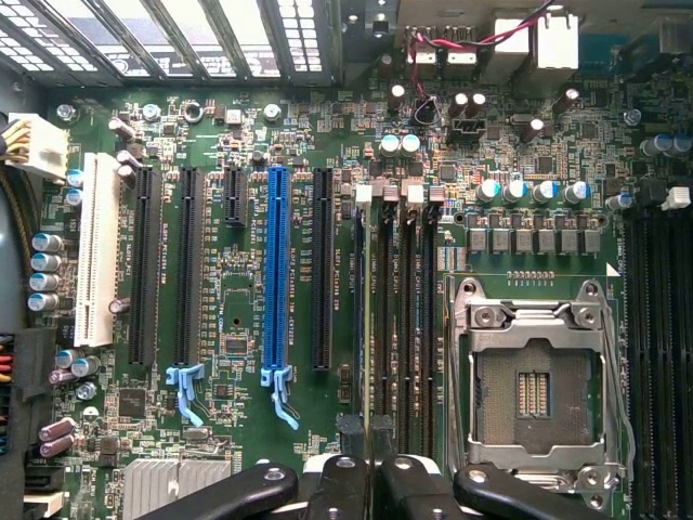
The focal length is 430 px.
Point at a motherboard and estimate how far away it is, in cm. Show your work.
Position in the image: (289, 270)
Endpoints: (34, 295), (627, 293)
Apparent size = √((627 − 34)² + (295 − 293)²) = 593 px
Real size ≈ 27.2 cm
Depth = focal length × real size ÷ apparent size = 430 × 27.2 ÷ 593 = 19.7 cm
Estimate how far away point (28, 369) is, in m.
0.178
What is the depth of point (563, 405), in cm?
19.0
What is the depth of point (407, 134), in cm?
20.2
